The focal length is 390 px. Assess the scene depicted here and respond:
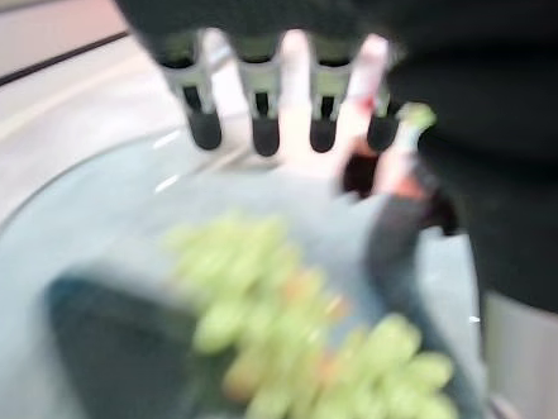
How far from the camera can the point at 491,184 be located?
0.053 m

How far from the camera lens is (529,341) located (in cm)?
6.4

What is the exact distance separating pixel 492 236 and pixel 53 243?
0.413 metres

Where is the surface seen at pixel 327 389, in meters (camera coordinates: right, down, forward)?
(0.031, 0.115, 0.246)

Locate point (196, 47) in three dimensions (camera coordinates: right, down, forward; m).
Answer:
(-0.019, -0.037, 0.096)

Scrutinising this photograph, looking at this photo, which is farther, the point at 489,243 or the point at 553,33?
the point at 489,243

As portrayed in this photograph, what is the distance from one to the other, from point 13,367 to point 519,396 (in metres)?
0.333

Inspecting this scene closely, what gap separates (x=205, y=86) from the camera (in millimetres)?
121

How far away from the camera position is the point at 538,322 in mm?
61

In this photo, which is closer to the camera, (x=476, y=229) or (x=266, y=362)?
(x=476, y=229)

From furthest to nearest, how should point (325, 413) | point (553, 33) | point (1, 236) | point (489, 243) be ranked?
point (1, 236), point (325, 413), point (489, 243), point (553, 33)

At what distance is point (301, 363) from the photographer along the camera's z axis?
0.884 ft

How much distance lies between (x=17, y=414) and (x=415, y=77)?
1.066ft

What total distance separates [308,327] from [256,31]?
23.5 cm

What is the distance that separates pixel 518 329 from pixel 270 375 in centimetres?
22.5

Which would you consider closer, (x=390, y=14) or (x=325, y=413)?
(x=390, y=14)

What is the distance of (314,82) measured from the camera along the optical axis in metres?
0.115

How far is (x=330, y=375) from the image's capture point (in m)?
0.264

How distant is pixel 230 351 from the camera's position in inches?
12.04

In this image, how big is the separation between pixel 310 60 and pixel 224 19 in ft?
0.120

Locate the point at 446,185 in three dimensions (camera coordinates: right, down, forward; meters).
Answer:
(0.026, -0.004, 0.062)

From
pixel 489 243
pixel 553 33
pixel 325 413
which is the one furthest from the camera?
pixel 325 413

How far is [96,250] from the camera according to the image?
0.384m
